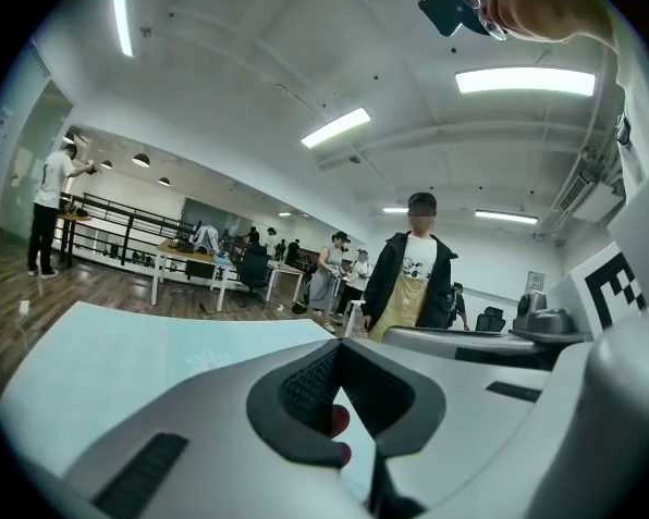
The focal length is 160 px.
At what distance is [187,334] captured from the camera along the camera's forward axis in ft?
1.57

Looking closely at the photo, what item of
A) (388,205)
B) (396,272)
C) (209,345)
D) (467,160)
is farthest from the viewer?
(388,205)

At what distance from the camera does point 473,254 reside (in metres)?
3.34

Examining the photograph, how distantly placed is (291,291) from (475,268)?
195.75 inches

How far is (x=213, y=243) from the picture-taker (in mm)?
2049

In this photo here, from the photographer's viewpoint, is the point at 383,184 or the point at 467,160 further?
the point at 383,184

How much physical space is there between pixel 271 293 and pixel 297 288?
0.65 meters

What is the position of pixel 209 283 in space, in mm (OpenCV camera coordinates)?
(-2195, 447, 2802)

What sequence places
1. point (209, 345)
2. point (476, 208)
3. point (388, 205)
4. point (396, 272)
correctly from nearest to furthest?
point (209, 345), point (396, 272), point (476, 208), point (388, 205)

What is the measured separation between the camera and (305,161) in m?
3.55

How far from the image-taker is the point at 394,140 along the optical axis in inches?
95.57

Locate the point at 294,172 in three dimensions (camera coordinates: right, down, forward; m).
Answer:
(-0.691, -1.971, 3.472)

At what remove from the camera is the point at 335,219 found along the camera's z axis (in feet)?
15.00

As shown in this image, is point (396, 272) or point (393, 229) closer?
point (396, 272)

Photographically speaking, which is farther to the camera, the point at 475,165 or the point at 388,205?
the point at 388,205

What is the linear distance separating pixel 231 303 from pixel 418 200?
2841 millimetres

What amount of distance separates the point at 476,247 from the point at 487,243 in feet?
1.05

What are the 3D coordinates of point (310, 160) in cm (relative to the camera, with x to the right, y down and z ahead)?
(-34.8, -239.2, 364.1)

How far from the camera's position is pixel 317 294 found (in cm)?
264.0

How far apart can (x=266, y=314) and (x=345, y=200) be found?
12.372 ft

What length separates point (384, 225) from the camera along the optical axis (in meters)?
5.28

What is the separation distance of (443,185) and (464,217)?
136.7cm

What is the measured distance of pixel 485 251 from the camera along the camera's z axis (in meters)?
3.14
